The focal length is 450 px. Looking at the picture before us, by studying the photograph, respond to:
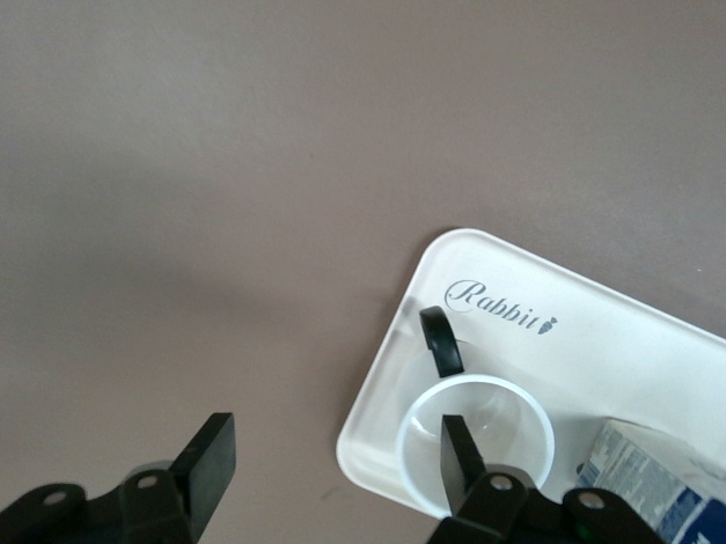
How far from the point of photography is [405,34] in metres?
0.316

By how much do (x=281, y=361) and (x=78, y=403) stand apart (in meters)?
0.172

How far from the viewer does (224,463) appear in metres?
0.145

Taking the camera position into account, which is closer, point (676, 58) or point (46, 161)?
point (676, 58)

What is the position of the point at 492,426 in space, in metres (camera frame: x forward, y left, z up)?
(0.340, -0.099, -0.118)

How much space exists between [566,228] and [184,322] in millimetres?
300

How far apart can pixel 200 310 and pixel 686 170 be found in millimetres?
377

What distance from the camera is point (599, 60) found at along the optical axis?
0.315m

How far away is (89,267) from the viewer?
346mm

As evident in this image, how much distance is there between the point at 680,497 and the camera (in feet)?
0.807

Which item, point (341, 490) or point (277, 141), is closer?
point (277, 141)

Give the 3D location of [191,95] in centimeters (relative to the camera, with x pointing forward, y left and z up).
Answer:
(32.6, 12.4, 12.8)

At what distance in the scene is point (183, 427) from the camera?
362 millimetres

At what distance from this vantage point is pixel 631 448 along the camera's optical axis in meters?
0.301

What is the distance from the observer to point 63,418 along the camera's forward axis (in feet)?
1.194

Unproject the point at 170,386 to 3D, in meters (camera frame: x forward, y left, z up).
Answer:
(0.358, 0.154, -0.091)

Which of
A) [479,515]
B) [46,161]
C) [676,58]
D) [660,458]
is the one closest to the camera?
[479,515]

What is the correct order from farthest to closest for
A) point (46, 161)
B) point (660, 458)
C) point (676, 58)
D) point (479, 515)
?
point (46, 161), point (676, 58), point (660, 458), point (479, 515)

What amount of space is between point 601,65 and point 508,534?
0.330 metres

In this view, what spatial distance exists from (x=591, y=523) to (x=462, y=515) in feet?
0.089

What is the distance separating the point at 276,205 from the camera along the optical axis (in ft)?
1.101

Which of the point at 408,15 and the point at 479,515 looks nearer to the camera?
the point at 479,515

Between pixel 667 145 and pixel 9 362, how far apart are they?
0.532 m
